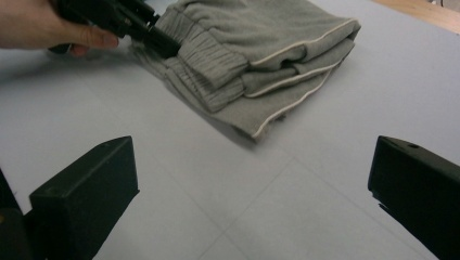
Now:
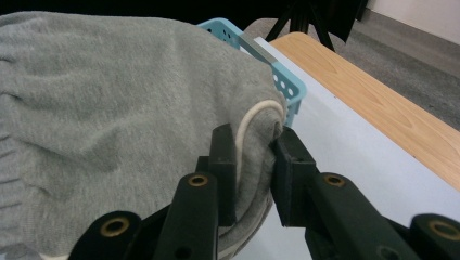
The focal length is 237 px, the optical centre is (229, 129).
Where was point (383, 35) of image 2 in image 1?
out of view
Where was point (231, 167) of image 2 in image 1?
on the gripper
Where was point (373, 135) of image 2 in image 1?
out of view
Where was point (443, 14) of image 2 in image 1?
out of view
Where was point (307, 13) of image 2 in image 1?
out of view
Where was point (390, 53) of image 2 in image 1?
out of view
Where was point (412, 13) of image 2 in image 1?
out of view
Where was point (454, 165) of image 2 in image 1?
out of view
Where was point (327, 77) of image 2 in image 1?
out of view
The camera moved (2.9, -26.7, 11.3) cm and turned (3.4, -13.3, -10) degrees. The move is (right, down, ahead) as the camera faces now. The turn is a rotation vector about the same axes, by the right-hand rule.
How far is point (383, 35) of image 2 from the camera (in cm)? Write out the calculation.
In image 1: out of view, so can't triangulate
Depth: about 149.9 cm
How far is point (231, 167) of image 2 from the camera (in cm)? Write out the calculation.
In image 1: it moves with the camera, so can't triangulate
Depth: about 7.5 cm
